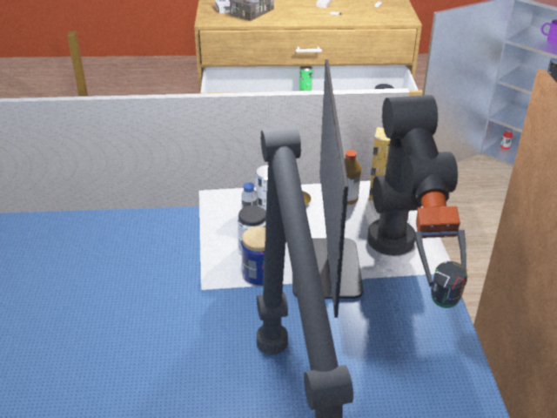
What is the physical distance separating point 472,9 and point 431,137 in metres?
1.610

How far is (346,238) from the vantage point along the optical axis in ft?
5.867

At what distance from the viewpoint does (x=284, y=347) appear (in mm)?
1481

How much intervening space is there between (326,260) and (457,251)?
4.306 feet

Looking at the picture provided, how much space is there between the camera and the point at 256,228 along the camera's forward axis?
163.8cm

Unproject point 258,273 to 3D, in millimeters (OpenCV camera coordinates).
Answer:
(-49, 155, 1628)

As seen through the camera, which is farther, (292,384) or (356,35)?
(356,35)

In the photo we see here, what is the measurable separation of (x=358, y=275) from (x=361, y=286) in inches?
1.47

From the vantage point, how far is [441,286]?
1.352 meters

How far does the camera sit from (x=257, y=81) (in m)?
2.925

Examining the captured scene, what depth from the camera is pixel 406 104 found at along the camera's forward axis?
151.6 cm

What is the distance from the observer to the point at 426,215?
1465 millimetres

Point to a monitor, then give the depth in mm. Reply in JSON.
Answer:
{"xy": [334, 212], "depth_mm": 1412}

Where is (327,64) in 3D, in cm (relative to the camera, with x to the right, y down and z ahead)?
(11.8, -34.8, 163.9)

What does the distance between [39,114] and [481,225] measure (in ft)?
6.241

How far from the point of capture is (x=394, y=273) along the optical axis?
5.554ft

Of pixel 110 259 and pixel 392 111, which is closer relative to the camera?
pixel 392 111

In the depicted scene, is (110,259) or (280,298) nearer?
(280,298)
